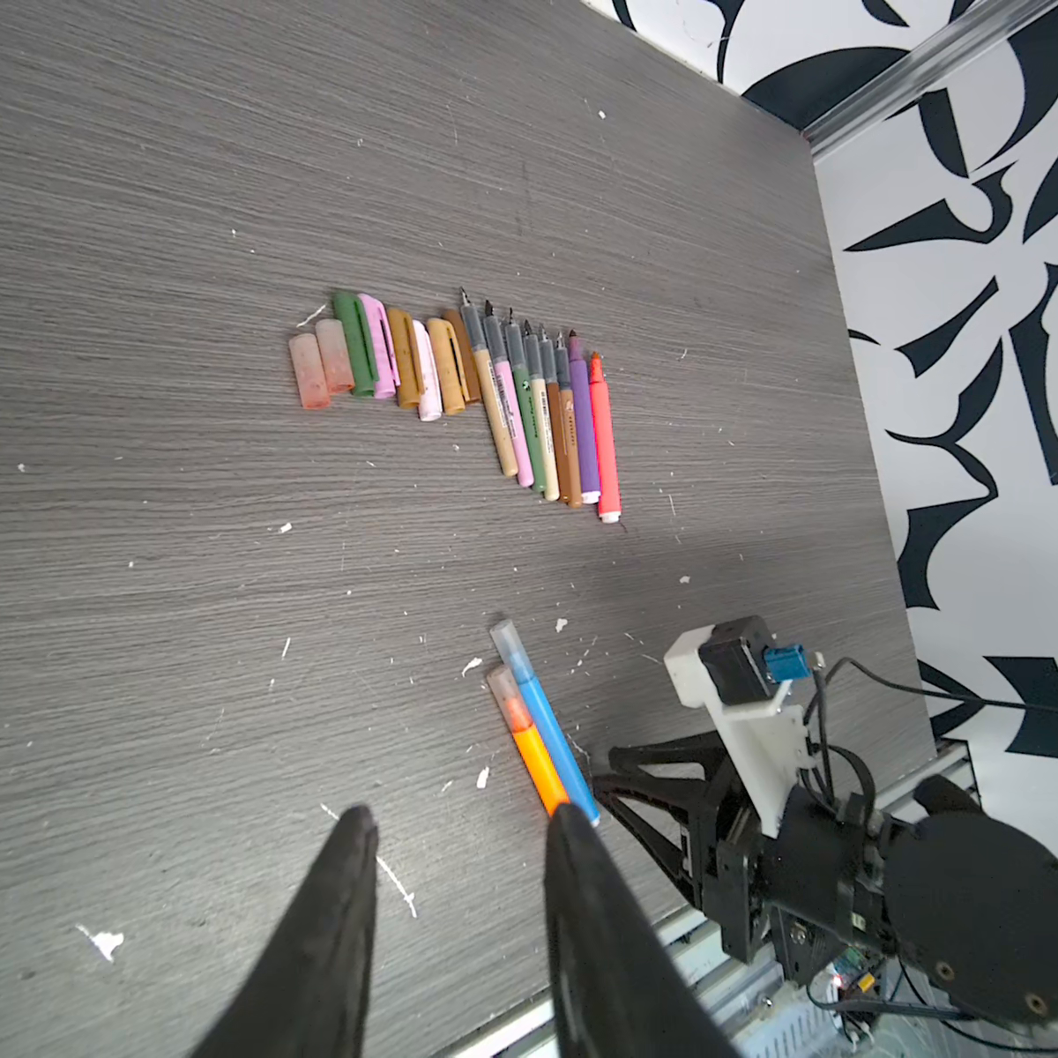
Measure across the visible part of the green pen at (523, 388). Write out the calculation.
Actual size ≈ 11.4 cm
Edge pixels: (508, 313), (542, 482)
Size in the image = √((542 − 508)² + (482 − 313)²) = 172 px
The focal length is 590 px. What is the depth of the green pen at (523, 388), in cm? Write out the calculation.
Distance from the camera = focal length × actual size ÷ size in the image = 590 × 11.4 ÷ 172 = 39.1 cm
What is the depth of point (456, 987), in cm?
31.8
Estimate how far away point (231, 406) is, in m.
0.309
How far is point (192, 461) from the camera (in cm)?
29.5
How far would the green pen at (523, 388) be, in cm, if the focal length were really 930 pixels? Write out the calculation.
Distance from the camera = focal length × actual size ÷ size in the image = 930 × 11.4 ÷ 172 = 61.6 cm
